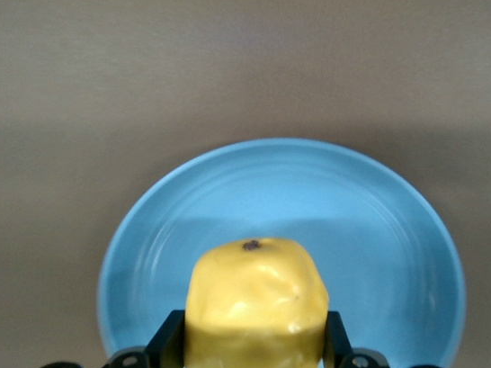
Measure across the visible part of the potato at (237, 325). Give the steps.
Actual size ≈ 5.7 cm
Edges: (185, 324), (325, 329)
Size in the image = √((325 − 185)² + (329 − 324)²) = 140 px
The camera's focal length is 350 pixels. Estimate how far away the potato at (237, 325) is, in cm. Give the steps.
Distance = focal length × actual size / size in the image = 350 × 5.7 / 140 = 14.2 cm
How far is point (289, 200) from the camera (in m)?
0.197
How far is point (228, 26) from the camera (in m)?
0.181
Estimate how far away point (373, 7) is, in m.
0.179
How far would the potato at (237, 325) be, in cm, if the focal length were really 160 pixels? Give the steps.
Distance = focal length × actual size / size in the image = 160 × 5.7 / 140 = 6.5 cm
